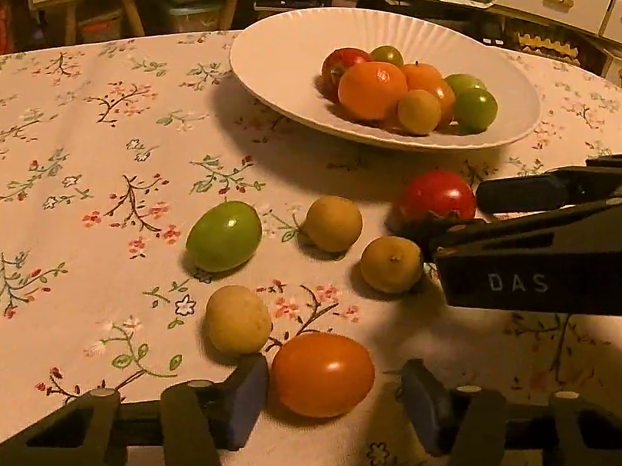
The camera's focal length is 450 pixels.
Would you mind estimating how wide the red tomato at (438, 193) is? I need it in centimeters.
3.5 centimeters
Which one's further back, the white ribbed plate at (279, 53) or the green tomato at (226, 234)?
the white ribbed plate
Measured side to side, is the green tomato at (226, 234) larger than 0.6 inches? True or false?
true
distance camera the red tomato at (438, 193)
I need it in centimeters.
20.4 centimeters
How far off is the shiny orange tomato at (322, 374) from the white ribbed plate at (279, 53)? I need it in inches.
9.5 inches
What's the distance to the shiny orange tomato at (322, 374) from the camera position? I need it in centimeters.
14.5 centimeters
